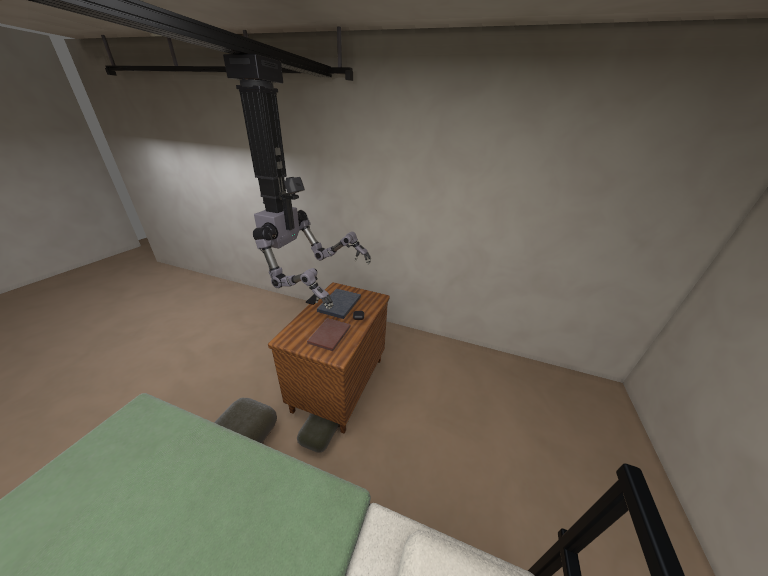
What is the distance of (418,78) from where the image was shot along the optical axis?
7.021ft

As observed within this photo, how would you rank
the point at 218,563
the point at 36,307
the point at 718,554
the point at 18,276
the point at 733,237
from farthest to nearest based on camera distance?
1. the point at 18,276
2. the point at 36,307
3. the point at 733,237
4. the point at 718,554
5. the point at 218,563

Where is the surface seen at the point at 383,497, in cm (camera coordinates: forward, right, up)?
(183.8, -0.3, -138.7)

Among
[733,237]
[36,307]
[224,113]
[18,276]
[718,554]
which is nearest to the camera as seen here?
[718,554]

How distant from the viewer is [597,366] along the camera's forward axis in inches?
109.58

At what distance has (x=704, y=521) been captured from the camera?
67.53 inches

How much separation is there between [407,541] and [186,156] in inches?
161.35

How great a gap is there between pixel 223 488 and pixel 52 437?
1967 millimetres

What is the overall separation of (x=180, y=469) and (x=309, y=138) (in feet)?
8.72

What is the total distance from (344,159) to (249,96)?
1.07 m

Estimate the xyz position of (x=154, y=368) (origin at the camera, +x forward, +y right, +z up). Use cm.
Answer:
(264.3, -218.4, -76.6)

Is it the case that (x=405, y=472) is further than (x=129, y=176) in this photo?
No

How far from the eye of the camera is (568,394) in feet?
8.61

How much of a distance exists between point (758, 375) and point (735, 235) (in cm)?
97.9

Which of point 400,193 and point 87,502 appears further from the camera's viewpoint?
point 400,193

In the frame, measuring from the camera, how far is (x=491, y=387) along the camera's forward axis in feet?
8.69

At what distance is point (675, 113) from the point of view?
5.826 feet

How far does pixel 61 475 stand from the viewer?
4.007 feet

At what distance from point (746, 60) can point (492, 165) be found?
1397 millimetres

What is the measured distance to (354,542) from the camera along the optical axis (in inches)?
42.97

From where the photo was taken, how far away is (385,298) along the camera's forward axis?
7.996ft

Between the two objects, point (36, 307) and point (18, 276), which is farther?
point (18, 276)

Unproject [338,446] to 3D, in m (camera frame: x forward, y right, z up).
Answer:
(2.106, -0.345, -1.202)
